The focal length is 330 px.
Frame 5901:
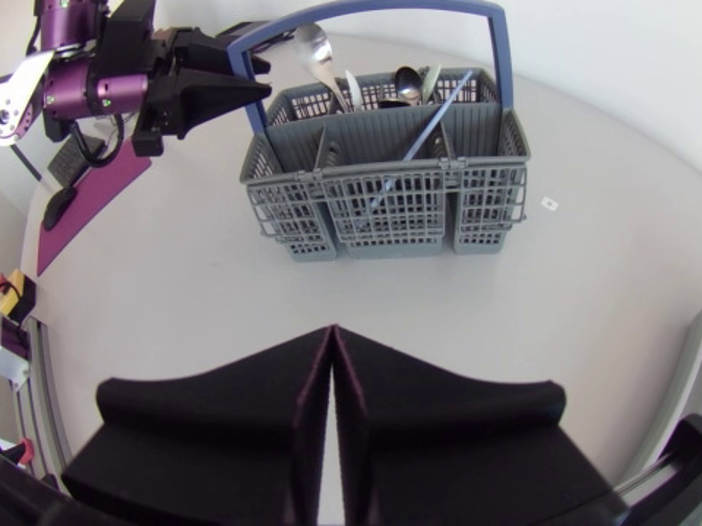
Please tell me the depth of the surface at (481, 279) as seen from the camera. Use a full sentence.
From the lens, the surface at (481, 279) is about 28.7 cm away.
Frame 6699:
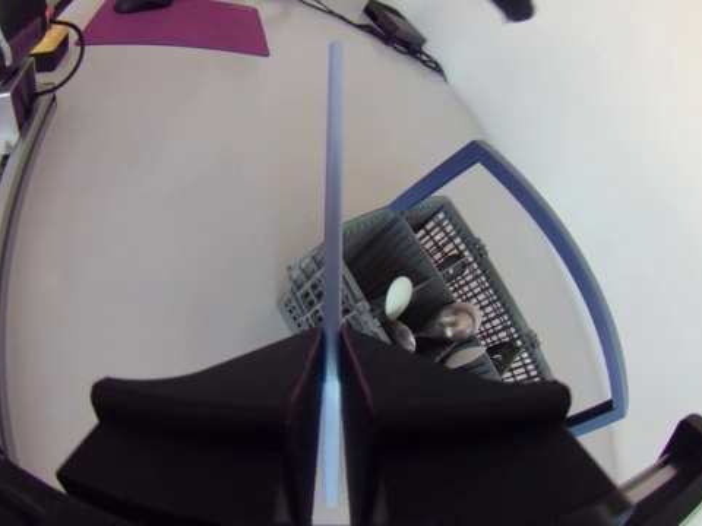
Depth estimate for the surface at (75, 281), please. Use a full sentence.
The z-distance from the camera to the surface at (75, 281) is 20.9 cm.
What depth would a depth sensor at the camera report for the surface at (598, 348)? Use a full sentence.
The estimated depth of the surface at (598, 348) from the camera is 55.6 cm.
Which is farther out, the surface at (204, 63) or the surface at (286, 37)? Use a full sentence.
Seen from the camera, of the surface at (204, 63) and the surface at (286, 37) the further one is the surface at (286, 37).
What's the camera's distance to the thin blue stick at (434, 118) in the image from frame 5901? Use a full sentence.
The thin blue stick at (434, 118) in the image from frame 5901 lies at roughly 26.0 cm from the camera.
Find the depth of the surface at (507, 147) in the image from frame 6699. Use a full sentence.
The depth of the surface at (507, 147) in the image from frame 6699 is 72.9 cm.
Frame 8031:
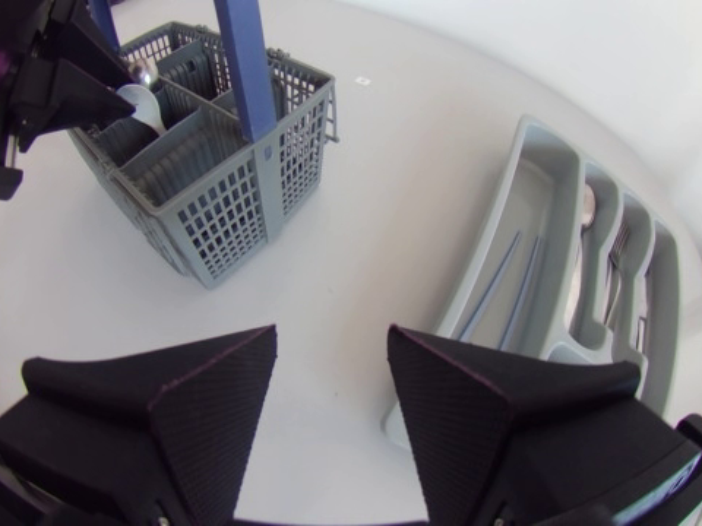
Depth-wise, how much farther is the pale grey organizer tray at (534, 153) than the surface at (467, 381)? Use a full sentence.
From the viewpoint, the pale grey organizer tray at (534, 153) is farther than the surface at (467, 381) by approximately 27.4 cm.
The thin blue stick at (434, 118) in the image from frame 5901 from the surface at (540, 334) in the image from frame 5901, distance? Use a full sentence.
In the real scene, the thin blue stick at (434, 118) in the image from frame 5901 and the surface at (540, 334) in the image from frame 5901 are separated by 20.6 cm, point to point.
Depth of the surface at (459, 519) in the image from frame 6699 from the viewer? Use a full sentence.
The camera depth at the surface at (459, 519) in the image from frame 6699 is 2.9 cm.
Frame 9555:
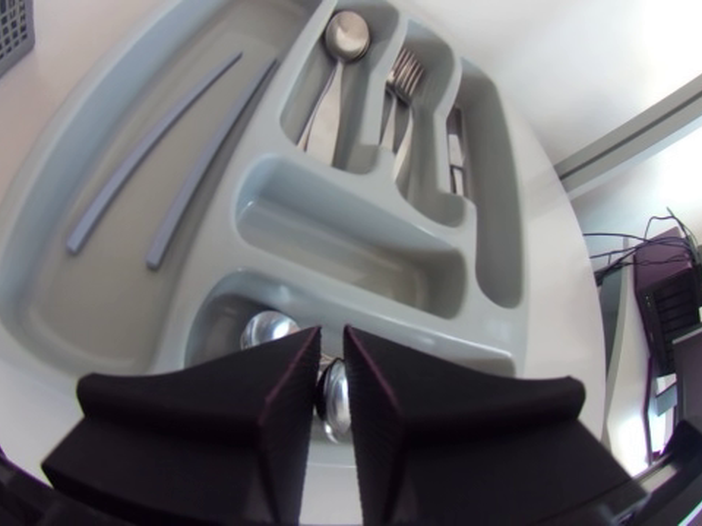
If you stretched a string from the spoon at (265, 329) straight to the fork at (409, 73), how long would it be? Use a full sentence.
The actual distance between the spoon at (265, 329) and the fork at (409, 73) is close to 26.7 cm.
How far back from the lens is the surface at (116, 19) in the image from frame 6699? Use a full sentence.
The distance between the camera and the surface at (116, 19) in the image from frame 6699 comes out to 35.5 cm.
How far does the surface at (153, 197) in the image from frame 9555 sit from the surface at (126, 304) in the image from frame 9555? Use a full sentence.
From the surface at (126, 304) in the image from frame 9555 to the surface at (153, 197) in the image from frame 9555 it is 5.5 cm.
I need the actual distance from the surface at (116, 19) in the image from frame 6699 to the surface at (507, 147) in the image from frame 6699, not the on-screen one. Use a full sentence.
The actual distance between the surface at (116, 19) in the image from frame 6699 and the surface at (507, 147) in the image from frame 6699 is close to 89.8 cm.
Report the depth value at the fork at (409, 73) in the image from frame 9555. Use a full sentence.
From the lens, the fork at (409, 73) in the image from frame 9555 is about 27.6 cm away.
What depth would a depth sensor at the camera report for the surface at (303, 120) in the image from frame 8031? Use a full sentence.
The surface at (303, 120) in the image from frame 8031 sits 20.0 cm from the camera.
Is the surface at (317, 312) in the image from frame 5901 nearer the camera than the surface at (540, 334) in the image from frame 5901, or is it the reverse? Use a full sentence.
Looking at the surface at (317, 312) in the image from frame 5901 and the surface at (540, 334) in the image from frame 5901, what sits nearer the lens is the surface at (540, 334) in the image from frame 5901.
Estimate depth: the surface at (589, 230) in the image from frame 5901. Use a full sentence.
The camera depth at the surface at (589, 230) in the image from frame 5901 is 28.6 cm.
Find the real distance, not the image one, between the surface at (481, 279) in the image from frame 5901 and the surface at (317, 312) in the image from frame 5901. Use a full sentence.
Measured in 3D, the distance from the surface at (481, 279) in the image from frame 5901 to the surface at (317, 312) in the image from frame 5901 is 15.3 cm.
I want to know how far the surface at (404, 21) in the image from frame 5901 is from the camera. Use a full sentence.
From the lens, the surface at (404, 21) in the image from frame 5901 is about 56.2 cm away.
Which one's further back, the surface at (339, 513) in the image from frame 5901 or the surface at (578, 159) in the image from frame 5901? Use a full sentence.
Out of the surface at (339, 513) in the image from frame 5901 and the surface at (578, 159) in the image from frame 5901, the one further from the camera is the surface at (578, 159) in the image from frame 5901.
